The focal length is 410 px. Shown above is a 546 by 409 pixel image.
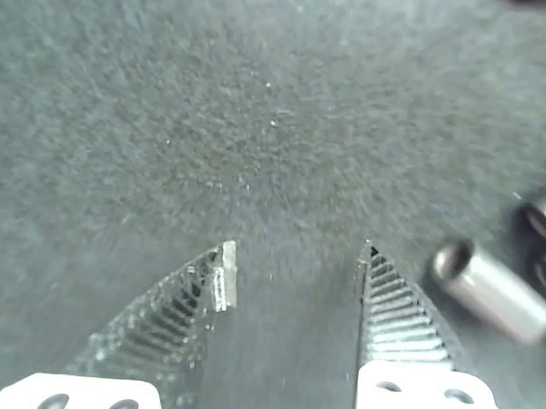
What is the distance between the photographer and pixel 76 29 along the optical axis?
0.11 metres

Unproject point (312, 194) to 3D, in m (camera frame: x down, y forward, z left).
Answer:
(-0.003, 0.125, -0.012)

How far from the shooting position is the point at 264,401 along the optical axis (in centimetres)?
14.3

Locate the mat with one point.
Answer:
[257,106]

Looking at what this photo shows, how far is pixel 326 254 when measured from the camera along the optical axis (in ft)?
0.42

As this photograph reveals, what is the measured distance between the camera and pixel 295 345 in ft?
0.45

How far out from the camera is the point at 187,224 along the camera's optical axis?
0.414 feet

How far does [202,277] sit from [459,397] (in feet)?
0.21

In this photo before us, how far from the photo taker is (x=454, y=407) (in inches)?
2.77

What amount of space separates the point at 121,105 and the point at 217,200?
3.8cm

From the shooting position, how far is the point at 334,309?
0.13 meters

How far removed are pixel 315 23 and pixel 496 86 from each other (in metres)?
0.06

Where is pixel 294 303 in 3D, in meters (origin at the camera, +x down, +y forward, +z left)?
(0.031, 0.132, -0.007)

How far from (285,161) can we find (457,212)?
0.06 metres

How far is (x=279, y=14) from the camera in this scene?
0.365 ft
